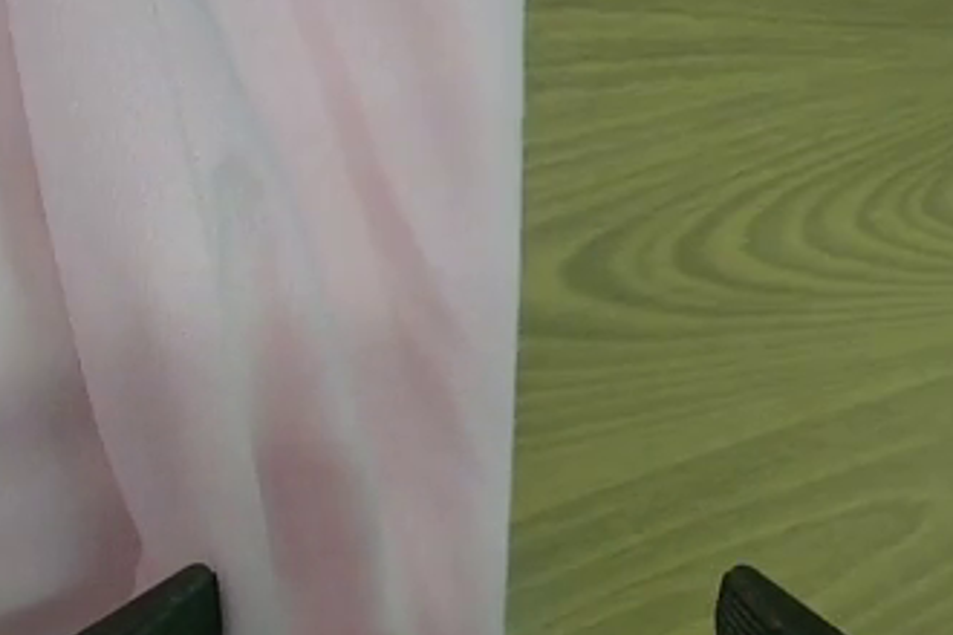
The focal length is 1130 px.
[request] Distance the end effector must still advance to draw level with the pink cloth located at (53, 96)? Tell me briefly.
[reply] 5.8 centimetres in the pointing direction.
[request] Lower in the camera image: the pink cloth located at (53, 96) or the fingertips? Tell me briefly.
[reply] In the camera image, the fingertips appear lower than the pink cloth located at (53, 96).
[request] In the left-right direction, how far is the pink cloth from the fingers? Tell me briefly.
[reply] Roughly 5.8 centimetres left.
